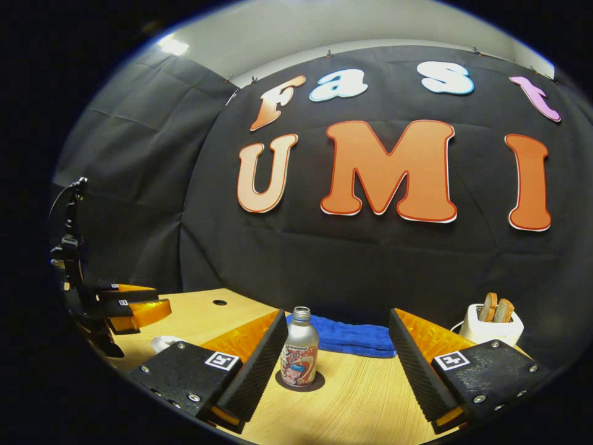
Q1. How far away does the point at (256, 260) sit from the point where this was shot?
A1. around 25.1 inches

Q2. For this image, determine the depth of the point at (317, 293).
A2. around 20.3 inches

Q3. Distance of the point at (304, 342) from the lens?
A3. around 8.7 inches

Q4. Which is more close to camera, the point at (241, 279) or the point at (250, 340)?
A4. the point at (250, 340)

Q5. Range to the point at (481, 185)?
A5. around 11.1 inches

